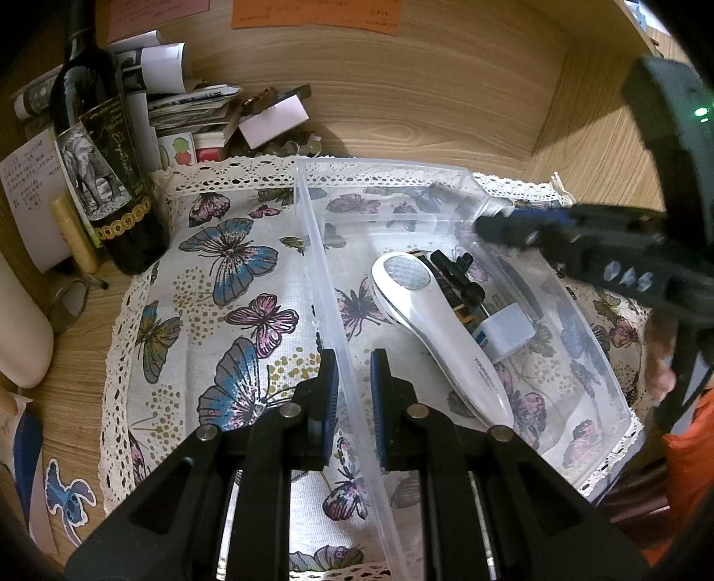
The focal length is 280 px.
How far does the small white box at column 272, row 122 lie from the point of view of this shot? Answer in metres.
0.244 m
How far does the surface at column 443, row 248 lie from the point of view of this shot? Answer in metres.
0.265 m
How far does the butterfly-print cloth at column 233, row 287 lie from the point of view of this shot? Answer in metres.
0.199 m
How far does the wooden back wall at column 401, row 94 lie from the point of view of this shot? Answer in metres.
0.311 m
How far does the surface at column 181, row 188 lie from the point of view of this shot? Answer in metres.
0.227 m
How far does the surface at column 147, row 237 lie from the point of view of this shot? Answer in metres.
0.195 m
So how far away from us is the surface at column 407, row 169 in this picture? Answer in metres.
0.219 m
Estimate depth: the surface at column 134, row 357. Answer in metres.
0.149 m
